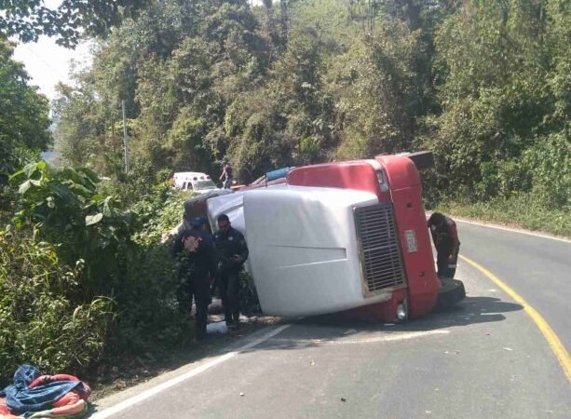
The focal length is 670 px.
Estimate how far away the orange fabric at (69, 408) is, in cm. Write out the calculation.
Opposite edges: (52, 416), (87, 404)
Physical size ≈ 30.2 cm
Apparent size = √((87 − 52)² + (416 − 404)²) = 37 px
Depth = focal length × physical size ÷ apparent size = 670 × 30.2 ÷ 37 = 546.9 cm
